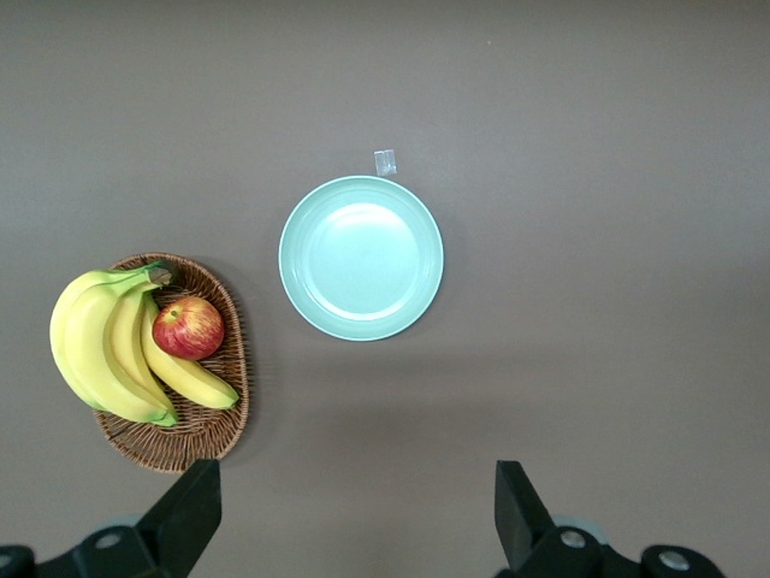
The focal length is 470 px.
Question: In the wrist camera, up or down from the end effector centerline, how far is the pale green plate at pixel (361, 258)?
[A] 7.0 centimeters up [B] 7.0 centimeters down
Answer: A

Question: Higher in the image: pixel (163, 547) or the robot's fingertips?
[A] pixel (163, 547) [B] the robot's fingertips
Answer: B

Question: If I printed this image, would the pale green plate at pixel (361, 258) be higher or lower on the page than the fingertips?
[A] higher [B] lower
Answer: A

